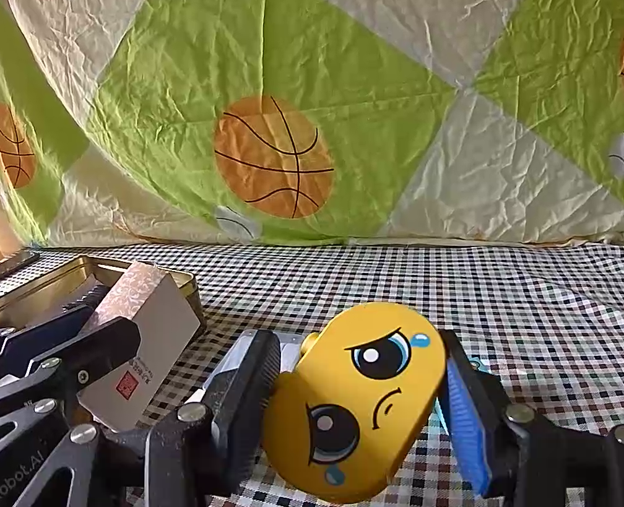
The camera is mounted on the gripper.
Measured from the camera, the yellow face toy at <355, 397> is 9.7 cm away.
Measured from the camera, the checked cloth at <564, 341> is 27.0 cm away.
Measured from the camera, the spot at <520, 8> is 34.9 cm away.
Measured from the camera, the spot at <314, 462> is 8.7 cm away.
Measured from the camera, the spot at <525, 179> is 42.4 cm away.
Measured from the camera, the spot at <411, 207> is 46.6 cm away.
